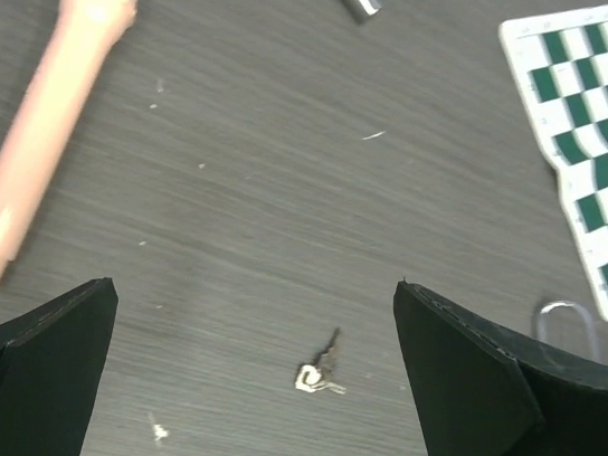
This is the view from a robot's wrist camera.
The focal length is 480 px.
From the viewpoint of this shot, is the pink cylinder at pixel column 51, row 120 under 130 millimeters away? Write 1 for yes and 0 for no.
0
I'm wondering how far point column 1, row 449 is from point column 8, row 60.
Looks like 311 millimeters.
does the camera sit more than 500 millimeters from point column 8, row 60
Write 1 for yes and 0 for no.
0
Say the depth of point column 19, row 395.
Maybe 86 millimeters.
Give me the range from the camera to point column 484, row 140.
I'd estimate 489 millimeters.
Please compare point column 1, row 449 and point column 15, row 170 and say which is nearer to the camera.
Point column 1, row 449 is closer.
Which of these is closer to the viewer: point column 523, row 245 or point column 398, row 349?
Point column 398, row 349, by the look of it.
